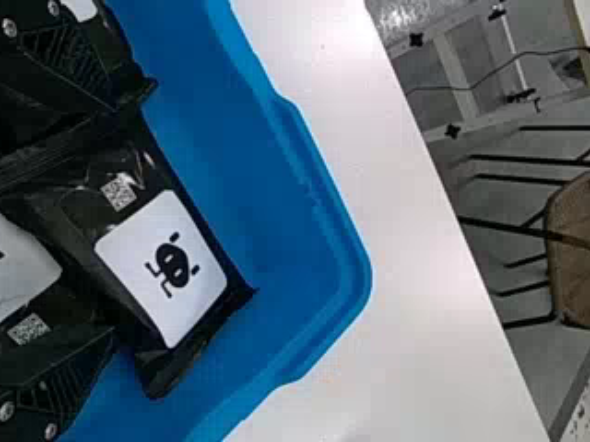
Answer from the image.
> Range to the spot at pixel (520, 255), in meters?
2.012
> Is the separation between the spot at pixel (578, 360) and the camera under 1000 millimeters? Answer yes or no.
no
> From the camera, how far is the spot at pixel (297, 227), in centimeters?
23.3
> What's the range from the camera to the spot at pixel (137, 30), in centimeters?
22.3
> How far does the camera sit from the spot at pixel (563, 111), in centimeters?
229.6
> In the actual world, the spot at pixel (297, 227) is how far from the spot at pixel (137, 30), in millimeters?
148
